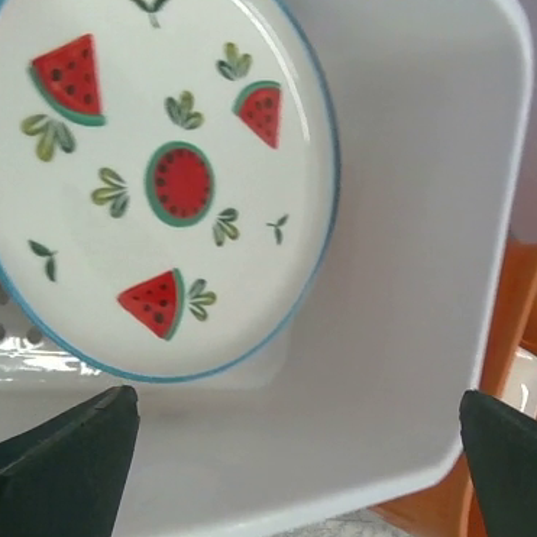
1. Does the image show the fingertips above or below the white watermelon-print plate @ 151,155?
below
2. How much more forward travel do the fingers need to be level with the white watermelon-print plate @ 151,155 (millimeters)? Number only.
147
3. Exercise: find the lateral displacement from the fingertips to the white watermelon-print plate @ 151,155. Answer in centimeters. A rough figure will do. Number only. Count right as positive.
-7
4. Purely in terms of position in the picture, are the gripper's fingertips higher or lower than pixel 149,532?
higher
